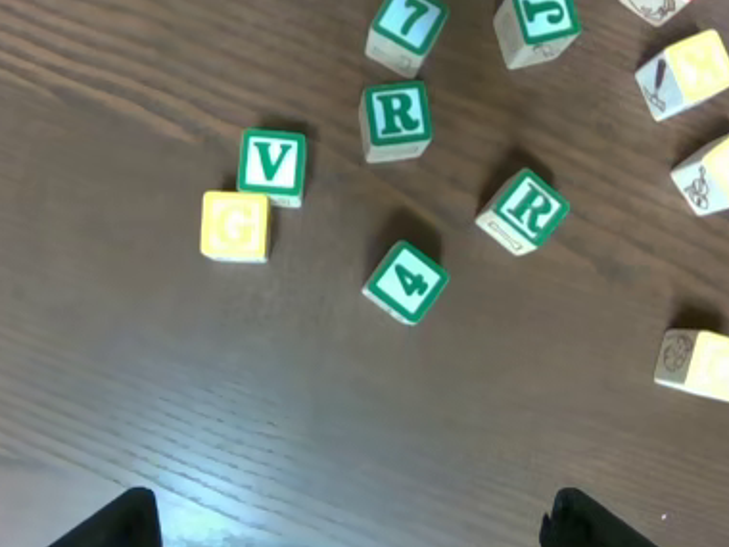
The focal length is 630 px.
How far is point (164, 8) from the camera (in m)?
0.325
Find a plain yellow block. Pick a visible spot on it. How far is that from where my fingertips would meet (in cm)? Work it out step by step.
Where the fingertips would meet: pixel (341, 524), depth ≈ 9.5 cm
Plain yellow block: pixel (235, 210), depth ≈ 29.3 cm
Ahead = object depth − fingertip depth = 29.3 − 9.5 = 19.8 cm
Right of the fingertips ≈ -5.2 cm
Down from the fingertips ≈ -7.8 cm
Distance = √(ahead² + right² + down²) = √(19.8² + (-5.2)² + (-7.8)²) = 21.9 cm
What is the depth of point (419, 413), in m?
0.327
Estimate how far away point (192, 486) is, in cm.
31.9
